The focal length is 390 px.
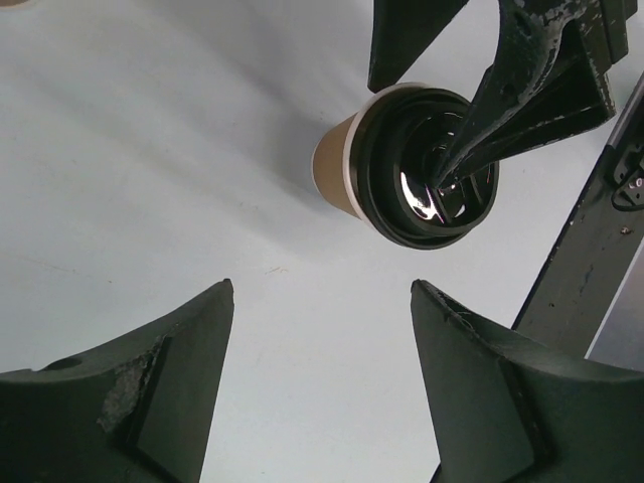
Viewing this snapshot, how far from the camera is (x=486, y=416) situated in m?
0.082

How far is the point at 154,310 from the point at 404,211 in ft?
0.589

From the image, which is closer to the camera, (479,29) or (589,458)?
(589,458)

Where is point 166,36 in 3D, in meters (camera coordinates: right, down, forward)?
(-0.102, -0.133, 0.249)

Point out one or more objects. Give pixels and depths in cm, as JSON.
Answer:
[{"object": "tabletop", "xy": [151, 150], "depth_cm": 25.4}]

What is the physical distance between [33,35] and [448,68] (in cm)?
29.6

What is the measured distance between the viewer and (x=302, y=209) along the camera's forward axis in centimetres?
29.9

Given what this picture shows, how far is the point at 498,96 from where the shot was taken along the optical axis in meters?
0.146

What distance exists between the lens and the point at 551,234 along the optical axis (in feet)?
1.337

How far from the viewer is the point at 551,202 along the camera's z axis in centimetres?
40.2

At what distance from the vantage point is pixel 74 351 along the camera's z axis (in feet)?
0.821

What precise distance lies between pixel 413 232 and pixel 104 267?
0.195 metres

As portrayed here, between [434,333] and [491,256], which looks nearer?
[434,333]

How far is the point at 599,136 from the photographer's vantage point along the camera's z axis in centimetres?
41.7

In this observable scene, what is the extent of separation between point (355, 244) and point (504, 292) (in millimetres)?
177

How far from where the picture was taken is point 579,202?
1.377 ft

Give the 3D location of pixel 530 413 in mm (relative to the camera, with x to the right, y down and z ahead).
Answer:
(34, 28, 65)

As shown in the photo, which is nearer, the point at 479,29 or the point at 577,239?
the point at 479,29
